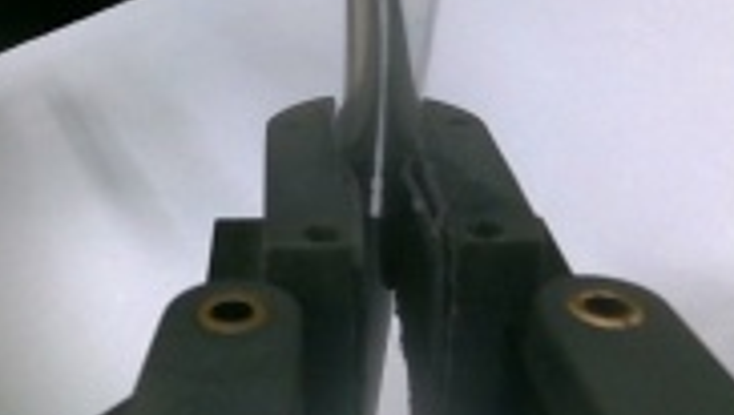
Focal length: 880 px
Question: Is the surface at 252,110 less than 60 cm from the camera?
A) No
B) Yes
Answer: B

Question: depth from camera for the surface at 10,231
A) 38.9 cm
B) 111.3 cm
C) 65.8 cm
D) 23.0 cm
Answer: A

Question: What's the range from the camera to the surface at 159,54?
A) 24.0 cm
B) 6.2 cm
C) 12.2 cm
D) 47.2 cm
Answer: D

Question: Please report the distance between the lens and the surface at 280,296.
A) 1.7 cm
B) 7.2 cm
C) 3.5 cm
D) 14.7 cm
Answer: B

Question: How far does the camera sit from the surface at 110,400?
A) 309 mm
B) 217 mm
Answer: A

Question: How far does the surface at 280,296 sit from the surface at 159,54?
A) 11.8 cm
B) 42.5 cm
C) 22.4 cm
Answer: B

